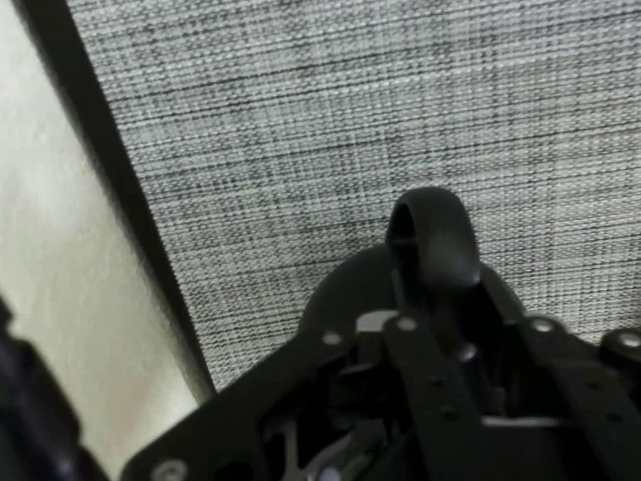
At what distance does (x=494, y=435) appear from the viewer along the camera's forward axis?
0.09 m

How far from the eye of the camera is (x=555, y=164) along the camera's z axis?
226mm

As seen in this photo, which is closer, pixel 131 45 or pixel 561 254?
pixel 131 45

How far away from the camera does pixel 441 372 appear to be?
9.9 cm

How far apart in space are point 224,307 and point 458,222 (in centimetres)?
15.9

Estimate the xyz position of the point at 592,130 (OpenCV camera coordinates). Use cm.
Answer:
(11.6, -4.7, 21.8)

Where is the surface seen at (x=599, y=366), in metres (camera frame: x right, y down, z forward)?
(0.055, 0.025, 0.100)

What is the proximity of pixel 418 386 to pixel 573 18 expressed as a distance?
0.565 feet

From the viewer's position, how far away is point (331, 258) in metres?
0.26

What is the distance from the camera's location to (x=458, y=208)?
0.519 ft

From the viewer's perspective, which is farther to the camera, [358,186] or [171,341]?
[171,341]

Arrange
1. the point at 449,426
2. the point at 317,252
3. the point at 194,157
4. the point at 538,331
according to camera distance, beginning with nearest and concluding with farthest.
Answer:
the point at 449,426
the point at 538,331
the point at 194,157
the point at 317,252

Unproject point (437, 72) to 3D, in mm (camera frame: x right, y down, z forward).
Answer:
(48, -68, 212)

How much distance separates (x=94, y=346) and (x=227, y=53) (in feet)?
0.48

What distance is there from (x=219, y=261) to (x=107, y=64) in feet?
0.33

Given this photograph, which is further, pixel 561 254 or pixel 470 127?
pixel 561 254

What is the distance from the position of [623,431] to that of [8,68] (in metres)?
0.23

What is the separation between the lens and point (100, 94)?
0.23 m

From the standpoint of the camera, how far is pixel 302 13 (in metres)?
0.20

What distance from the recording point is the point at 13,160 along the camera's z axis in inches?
8.39

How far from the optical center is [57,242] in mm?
231

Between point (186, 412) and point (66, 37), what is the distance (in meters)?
0.21

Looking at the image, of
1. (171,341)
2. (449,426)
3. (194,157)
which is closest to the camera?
(449,426)
